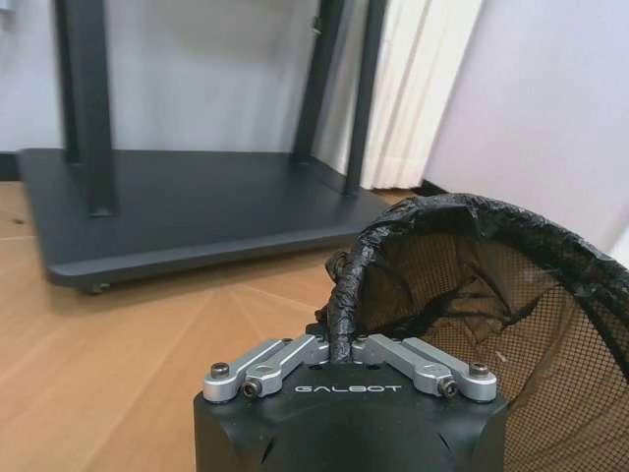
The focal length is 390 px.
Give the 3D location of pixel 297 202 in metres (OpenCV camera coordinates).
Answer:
(-0.039, -0.082, 0.798)

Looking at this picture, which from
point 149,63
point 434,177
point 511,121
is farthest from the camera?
point 434,177

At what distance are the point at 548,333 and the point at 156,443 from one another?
373 mm

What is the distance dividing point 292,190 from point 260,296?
29.2 cm

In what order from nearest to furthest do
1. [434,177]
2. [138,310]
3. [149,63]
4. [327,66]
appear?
[138,310] < [149,63] < [327,66] < [434,177]

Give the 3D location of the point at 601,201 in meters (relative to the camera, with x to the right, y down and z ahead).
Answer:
(0.673, -0.097, 0.906)

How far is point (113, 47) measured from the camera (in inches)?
29.34

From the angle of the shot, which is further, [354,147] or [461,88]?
[461,88]

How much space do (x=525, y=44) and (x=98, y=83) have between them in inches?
39.85

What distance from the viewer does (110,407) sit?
41.3cm

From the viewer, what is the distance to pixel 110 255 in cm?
50.3

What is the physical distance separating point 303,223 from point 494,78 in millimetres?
759

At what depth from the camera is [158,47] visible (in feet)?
2.620

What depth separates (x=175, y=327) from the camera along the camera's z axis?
535 millimetres

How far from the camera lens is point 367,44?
0.769 metres

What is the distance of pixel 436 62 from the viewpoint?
106.2 cm

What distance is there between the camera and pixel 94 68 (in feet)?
1.671

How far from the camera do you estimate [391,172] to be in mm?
1177

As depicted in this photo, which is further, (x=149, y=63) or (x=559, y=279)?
(x=149, y=63)

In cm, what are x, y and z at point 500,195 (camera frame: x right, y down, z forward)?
(52.5, -13.4, 109.9)

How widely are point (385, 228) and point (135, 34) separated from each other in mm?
778

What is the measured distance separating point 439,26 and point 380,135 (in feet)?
1.026

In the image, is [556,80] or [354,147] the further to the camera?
[556,80]
